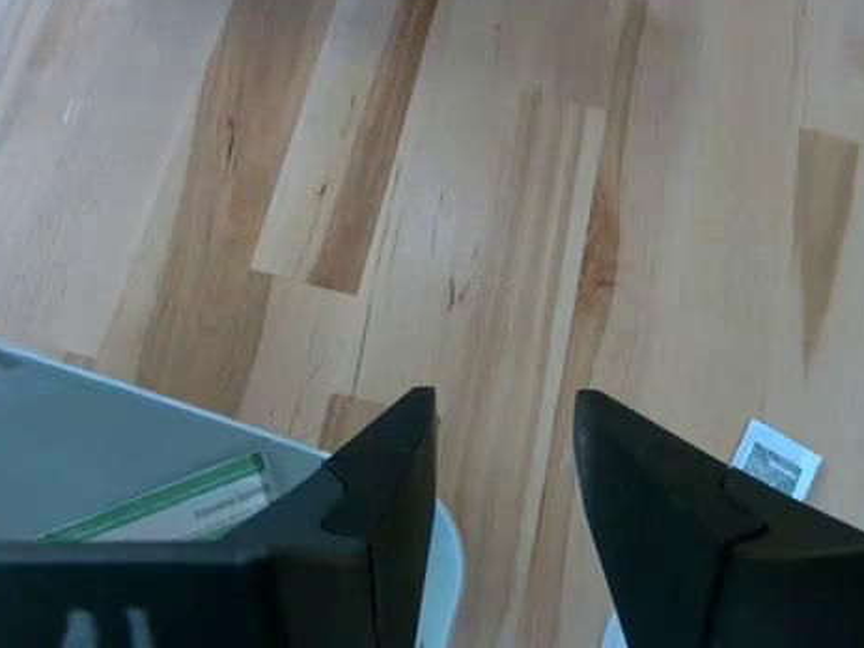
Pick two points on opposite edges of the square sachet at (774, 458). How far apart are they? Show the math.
True span ≈ 3.4 cm
Edges: (740, 440), (814, 480)
Span in pixels = sqrt((814 - 740)^2 + (480 - 440)^2) = 84 px
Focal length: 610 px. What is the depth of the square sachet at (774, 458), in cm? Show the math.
Distance = focal length * true span / span in pixels = 610 * 3.4 / 84 = 24.7 cm
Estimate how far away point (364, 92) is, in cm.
26.4
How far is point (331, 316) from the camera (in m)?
0.239
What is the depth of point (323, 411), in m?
0.230
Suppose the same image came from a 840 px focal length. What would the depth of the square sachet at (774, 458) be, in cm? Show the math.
Distance = focal length * true span / span in pixels = 840 * 3.4 / 84 = 34.0 cm
